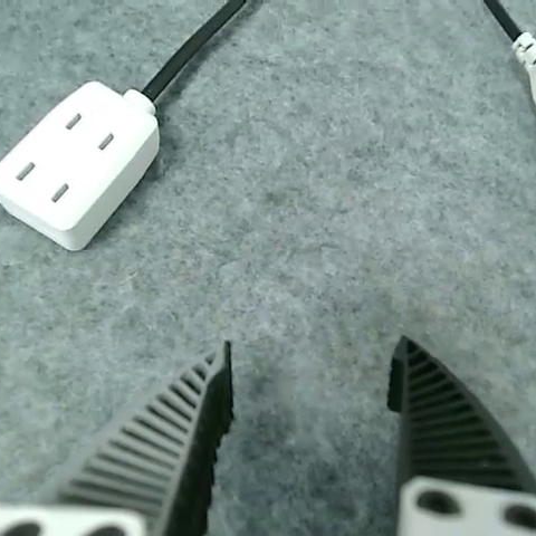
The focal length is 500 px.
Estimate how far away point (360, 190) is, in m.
0.17
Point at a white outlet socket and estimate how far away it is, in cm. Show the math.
Position in the image: (74, 161)
Edge pixels: (25, 223), (135, 91)
Apparent size = sqrt((135 - 25)^2 + (223 - 91)^2) = 172 px
Physical size: about 5.1 cm
Depth = focal length * physical size / apparent size = 500 * 5.1 / 172 = 14.8 cm
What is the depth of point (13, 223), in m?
0.15
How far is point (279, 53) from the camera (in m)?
0.18
